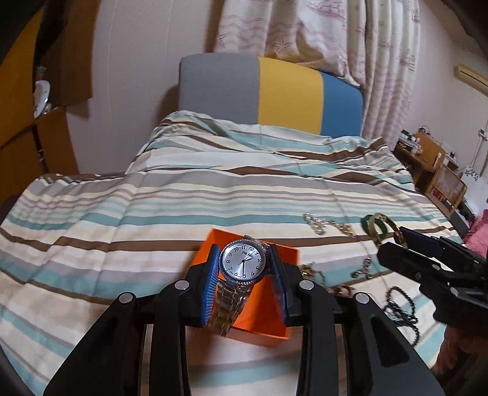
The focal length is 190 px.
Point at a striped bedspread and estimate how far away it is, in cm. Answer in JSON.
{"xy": [121, 215], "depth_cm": 26.8}
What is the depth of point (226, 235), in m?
0.213
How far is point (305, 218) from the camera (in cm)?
33.1
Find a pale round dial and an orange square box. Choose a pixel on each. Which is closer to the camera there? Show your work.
Pale round dial: at (243, 260), depth ≈ 11.5 cm
Orange square box: at (260, 325), depth ≈ 17.3 cm
Compare the depths: 11.5 < 17.3
Answer: pale round dial
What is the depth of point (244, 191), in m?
0.364
